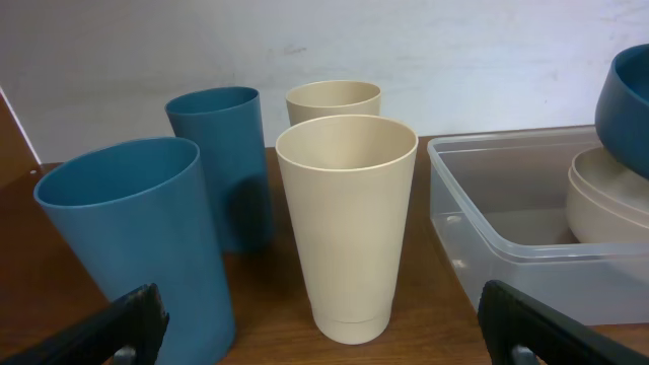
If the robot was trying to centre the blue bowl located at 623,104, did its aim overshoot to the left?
yes

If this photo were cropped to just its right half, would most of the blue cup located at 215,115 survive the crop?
no

